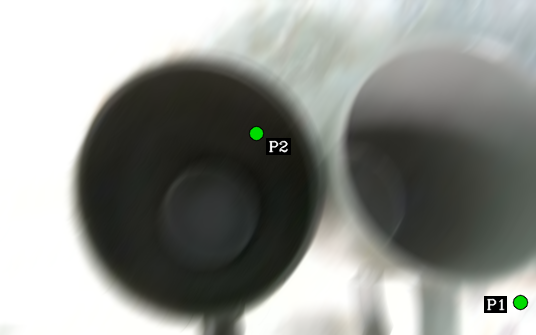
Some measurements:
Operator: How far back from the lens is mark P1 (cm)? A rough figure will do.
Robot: 24
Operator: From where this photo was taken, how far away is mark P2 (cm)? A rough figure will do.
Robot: 17
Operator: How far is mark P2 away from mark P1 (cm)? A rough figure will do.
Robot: 20
